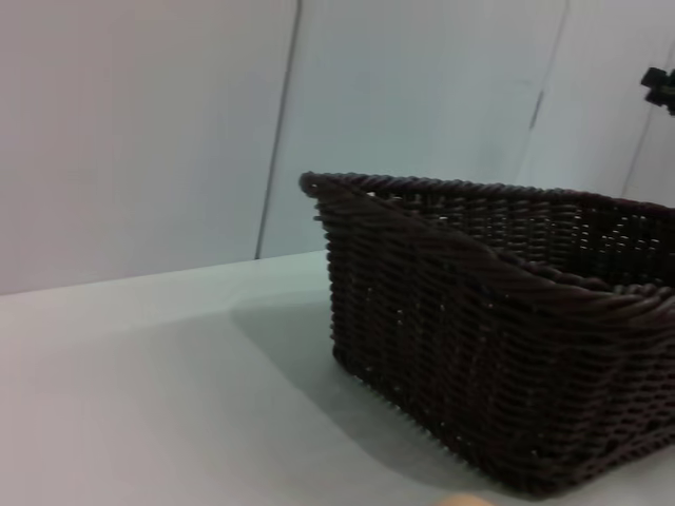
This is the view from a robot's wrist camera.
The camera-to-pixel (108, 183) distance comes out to 0.448 m.
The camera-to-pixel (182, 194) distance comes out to 0.492 m.
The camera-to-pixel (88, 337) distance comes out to 0.409 m.
